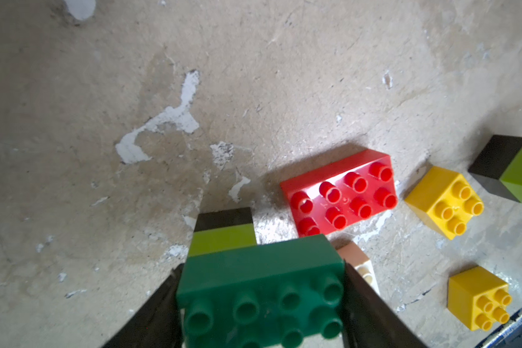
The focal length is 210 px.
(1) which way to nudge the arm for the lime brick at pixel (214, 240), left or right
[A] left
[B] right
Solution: A
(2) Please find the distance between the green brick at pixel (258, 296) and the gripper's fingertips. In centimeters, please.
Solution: 2.0 cm
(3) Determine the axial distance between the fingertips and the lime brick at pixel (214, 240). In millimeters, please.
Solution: 11 mm
